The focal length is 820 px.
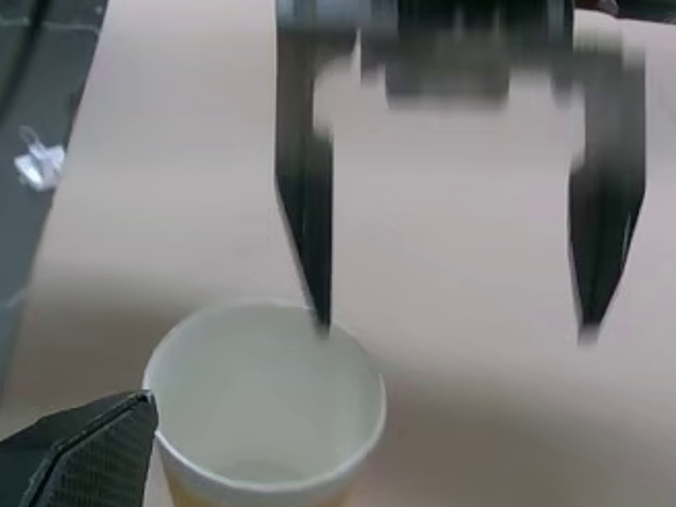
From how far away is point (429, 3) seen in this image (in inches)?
7.77

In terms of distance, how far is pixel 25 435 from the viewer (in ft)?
0.264

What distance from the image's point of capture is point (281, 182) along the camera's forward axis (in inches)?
8.78

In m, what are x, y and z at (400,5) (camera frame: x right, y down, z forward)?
(0.015, -0.058, 0.199)

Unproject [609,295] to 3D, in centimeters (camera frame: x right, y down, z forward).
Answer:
(7.2, 1.1, 21.3)

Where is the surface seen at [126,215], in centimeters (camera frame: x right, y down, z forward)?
(-11.0, -1.9, 43.4)

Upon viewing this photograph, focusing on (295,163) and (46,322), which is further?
(46,322)

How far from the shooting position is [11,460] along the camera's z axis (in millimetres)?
74

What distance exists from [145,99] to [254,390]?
0.288m

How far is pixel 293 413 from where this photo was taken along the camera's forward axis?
28.9cm

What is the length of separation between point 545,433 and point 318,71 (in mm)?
208

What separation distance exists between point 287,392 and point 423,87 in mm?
121

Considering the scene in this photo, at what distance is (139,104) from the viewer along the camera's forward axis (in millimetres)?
514

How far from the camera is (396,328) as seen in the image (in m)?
0.391

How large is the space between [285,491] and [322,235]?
7.2 centimetres

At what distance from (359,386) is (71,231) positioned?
22.0 cm

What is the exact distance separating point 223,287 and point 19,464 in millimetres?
329

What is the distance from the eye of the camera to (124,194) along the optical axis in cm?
44.7

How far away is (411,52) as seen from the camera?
207 millimetres
